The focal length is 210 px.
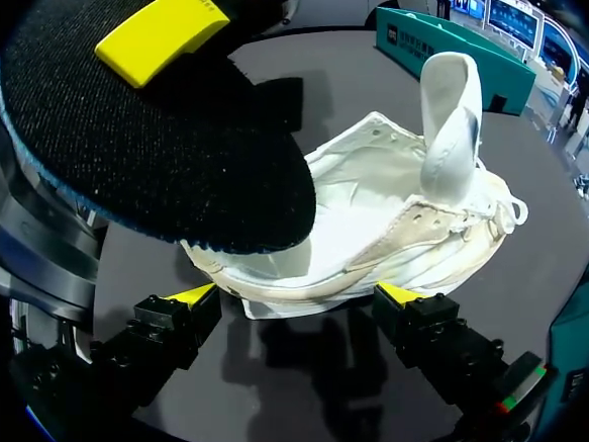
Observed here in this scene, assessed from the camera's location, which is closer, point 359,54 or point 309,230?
point 309,230

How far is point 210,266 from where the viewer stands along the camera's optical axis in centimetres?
10.1

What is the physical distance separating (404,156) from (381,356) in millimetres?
156

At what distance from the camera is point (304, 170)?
0.100 m

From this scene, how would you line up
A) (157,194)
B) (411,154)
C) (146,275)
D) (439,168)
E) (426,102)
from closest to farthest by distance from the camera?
(157,194), (439,168), (426,102), (411,154), (146,275)

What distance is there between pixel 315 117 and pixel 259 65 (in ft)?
1.049

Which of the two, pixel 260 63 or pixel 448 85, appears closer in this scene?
pixel 448 85

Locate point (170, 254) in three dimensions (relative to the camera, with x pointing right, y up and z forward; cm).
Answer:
(-14.4, -4.0, 21.7)

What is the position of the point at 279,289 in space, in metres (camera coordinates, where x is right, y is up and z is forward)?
(-0.008, -0.035, 0.105)

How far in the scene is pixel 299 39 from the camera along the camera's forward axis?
21.56 inches

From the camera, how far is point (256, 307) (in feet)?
0.551

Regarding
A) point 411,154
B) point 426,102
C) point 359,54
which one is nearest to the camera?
point 426,102

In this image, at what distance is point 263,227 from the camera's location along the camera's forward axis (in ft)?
0.218

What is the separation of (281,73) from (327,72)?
104 millimetres

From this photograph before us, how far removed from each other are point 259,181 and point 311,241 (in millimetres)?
100

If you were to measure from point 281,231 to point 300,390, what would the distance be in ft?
0.500

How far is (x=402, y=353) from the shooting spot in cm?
7.1

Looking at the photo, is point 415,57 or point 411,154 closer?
point 411,154

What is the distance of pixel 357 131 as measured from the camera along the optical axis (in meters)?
0.109

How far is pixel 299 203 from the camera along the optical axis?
0.089m

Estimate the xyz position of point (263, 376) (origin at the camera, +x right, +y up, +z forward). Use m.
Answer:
(-0.027, -0.134, 0.147)

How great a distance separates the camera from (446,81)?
2.56 inches

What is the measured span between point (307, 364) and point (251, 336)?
5.5 centimetres
